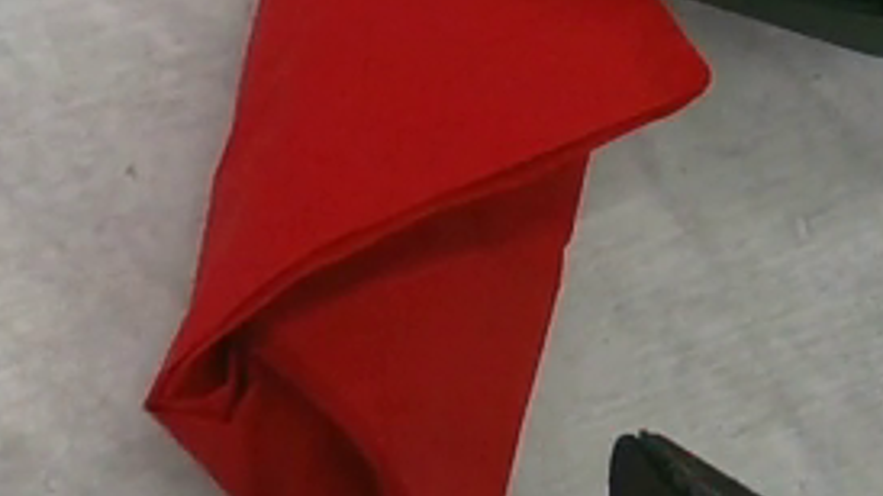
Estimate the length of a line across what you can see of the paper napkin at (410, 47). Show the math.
Real span ≈ 6.9 cm
Edge pixels: (258, 4), (658, 118)
Span in the image = √((658 - 258)² + (118 - 4)²) = 416 px
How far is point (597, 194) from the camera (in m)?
0.260
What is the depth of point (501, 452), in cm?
22.1
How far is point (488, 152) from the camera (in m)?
0.184
